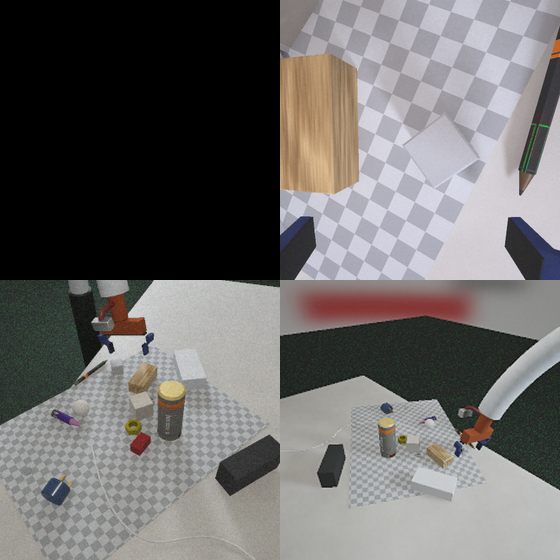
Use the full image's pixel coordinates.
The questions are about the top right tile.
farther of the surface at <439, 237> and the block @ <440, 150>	The surface at <439, 237>
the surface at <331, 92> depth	0.115 meters
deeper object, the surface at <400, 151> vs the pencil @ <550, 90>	The surface at <400, 151>
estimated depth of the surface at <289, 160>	0.123 meters
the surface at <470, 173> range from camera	0.132 meters
